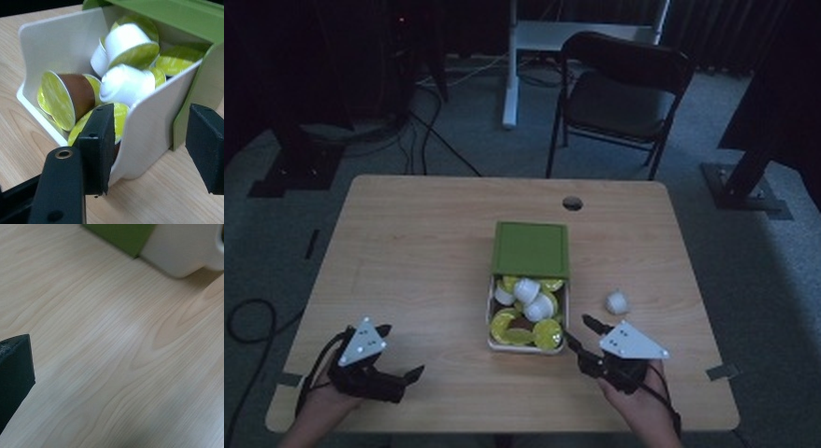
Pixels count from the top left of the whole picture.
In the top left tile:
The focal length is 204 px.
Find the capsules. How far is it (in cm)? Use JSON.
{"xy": [128, 84], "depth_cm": 16.7}
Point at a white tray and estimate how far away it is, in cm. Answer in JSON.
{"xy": [153, 116], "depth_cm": 14.0}
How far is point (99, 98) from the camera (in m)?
0.182
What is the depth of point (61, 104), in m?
0.168
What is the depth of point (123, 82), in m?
0.166
